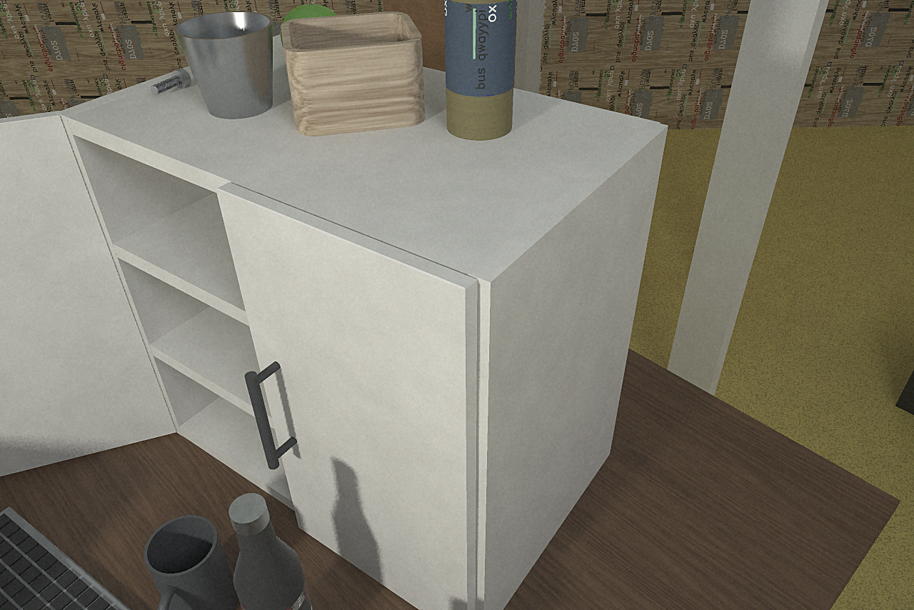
A grasp on the bin seen at (354, 72) requires a jaw opening of about 12 cm.
The cup seen at (230, 61) measures 7 cm across.
The span of the cup seen at (230, 61) along its longest direction is 11 cm.
In camera coordinates, the bottle seen at (265, 561) has a depth of 61 cm.
